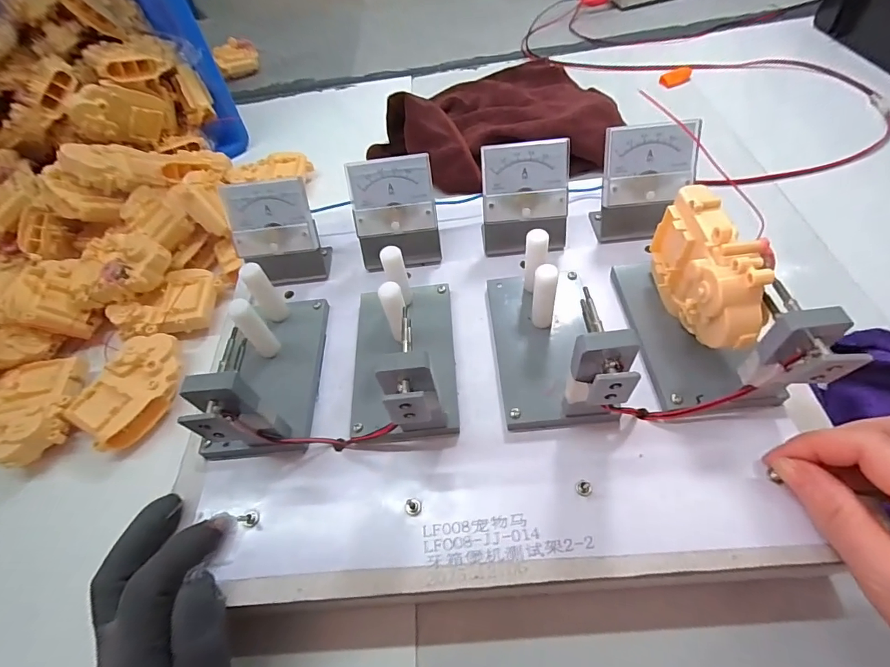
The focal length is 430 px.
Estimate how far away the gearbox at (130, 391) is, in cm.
36.4
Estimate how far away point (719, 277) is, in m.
0.239
